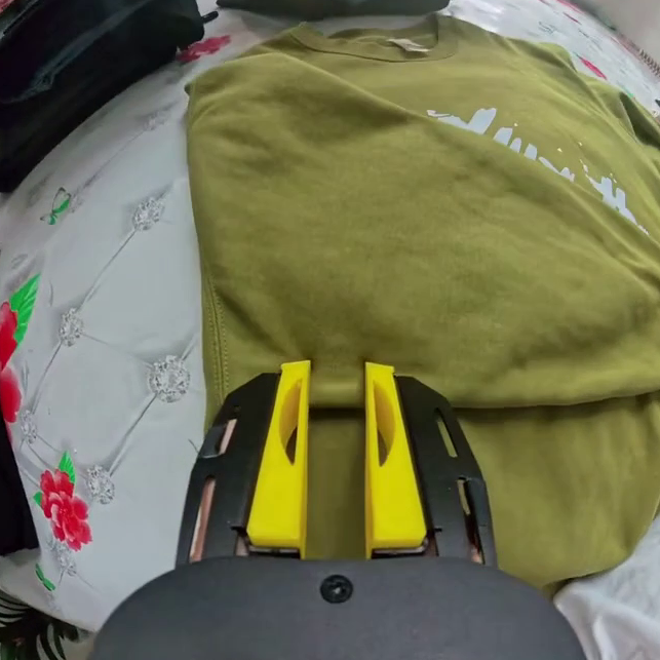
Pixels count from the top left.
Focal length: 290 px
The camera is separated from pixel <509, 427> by 16.8 centimeters.
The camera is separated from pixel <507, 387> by 16.1 centimeters.
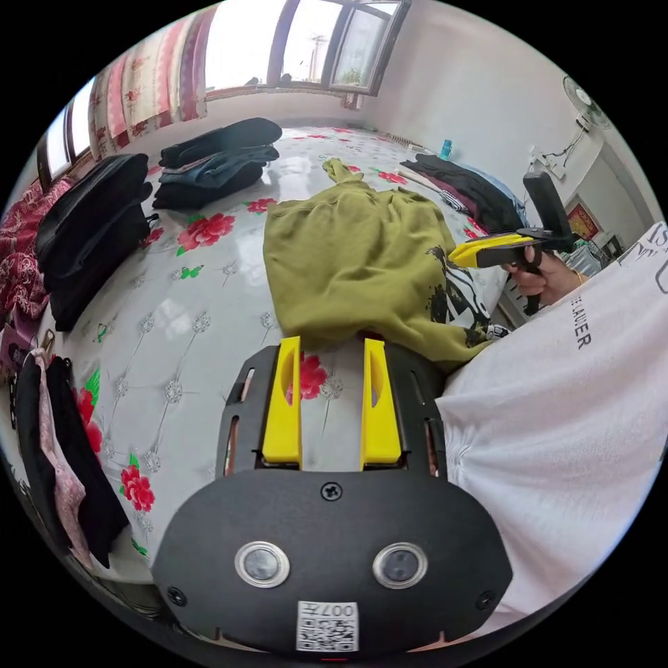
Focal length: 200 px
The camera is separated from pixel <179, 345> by 25.8 centimeters.
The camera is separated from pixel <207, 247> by 34.9 centimeters.
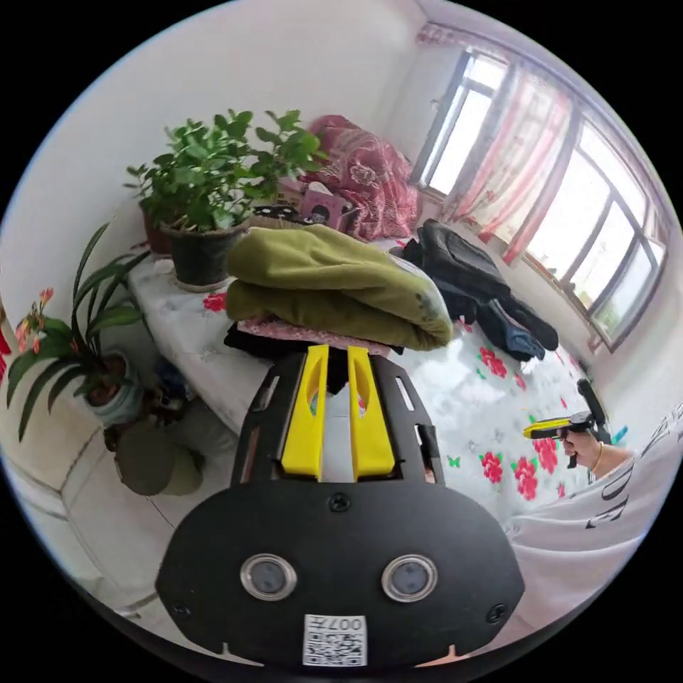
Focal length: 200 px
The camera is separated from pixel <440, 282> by 62.3 centimeters.
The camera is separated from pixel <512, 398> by 47.6 centimeters.
